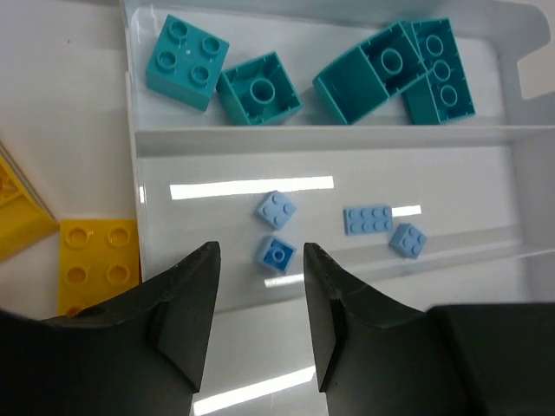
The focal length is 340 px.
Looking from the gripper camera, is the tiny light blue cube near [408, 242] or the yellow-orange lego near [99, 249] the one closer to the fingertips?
the yellow-orange lego
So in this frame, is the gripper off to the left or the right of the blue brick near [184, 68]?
right
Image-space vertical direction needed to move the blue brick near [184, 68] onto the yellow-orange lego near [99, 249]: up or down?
down
